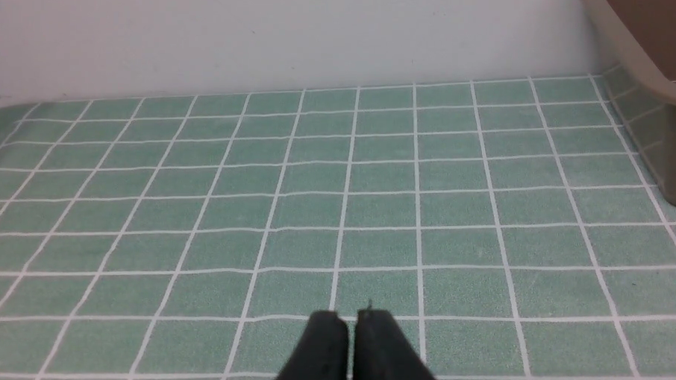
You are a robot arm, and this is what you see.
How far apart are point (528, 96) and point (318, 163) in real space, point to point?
7.3 inches
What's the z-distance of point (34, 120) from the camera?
22.8 inches
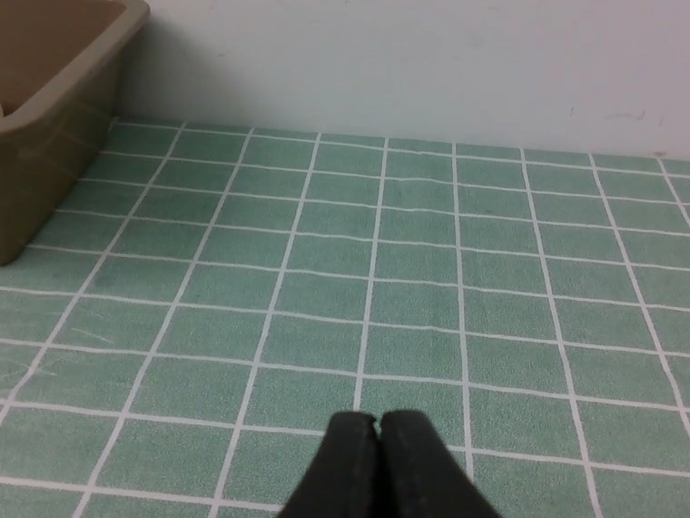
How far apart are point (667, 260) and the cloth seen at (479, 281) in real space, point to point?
4.6 inches
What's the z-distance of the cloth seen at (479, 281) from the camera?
17.5 inches
